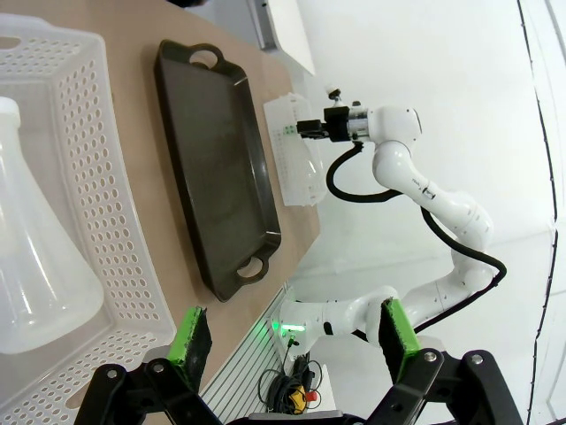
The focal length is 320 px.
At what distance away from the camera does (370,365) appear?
201.3 centimetres

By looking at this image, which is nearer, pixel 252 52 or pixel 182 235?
pixel 182 235

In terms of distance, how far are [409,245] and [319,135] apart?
121.3 centimetres

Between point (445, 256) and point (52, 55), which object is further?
point (445, 256)

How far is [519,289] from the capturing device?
168.6cm

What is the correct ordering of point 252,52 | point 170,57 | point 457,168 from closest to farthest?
1. point 170,57
2. point 252,52
3. point 457,168

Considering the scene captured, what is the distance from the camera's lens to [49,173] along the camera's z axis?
0.792ft

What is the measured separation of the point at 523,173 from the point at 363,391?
6.122ft

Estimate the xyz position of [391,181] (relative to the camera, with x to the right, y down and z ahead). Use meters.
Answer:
(0.241, -0.078, 0.675)

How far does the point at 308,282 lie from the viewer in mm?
1984

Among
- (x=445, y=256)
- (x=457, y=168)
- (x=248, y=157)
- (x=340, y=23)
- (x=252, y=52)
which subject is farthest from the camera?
(x=445, y=256)

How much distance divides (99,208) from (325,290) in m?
1.837

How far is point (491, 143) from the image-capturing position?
1437 millimetres

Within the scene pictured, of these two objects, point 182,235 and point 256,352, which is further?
point 256,352

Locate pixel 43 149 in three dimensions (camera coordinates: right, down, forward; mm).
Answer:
(-222, -62, 236)

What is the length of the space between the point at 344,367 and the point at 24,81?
231.2 cm

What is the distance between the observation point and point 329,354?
6.772ft

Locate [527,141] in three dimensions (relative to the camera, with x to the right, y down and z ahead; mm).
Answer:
(1371, -419, 1381)

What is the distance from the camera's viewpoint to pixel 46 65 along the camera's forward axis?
0.680 ft

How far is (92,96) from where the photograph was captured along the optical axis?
0.231 m

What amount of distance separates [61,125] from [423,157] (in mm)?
1640

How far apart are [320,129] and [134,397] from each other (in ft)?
2.447

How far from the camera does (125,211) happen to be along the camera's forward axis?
253mm
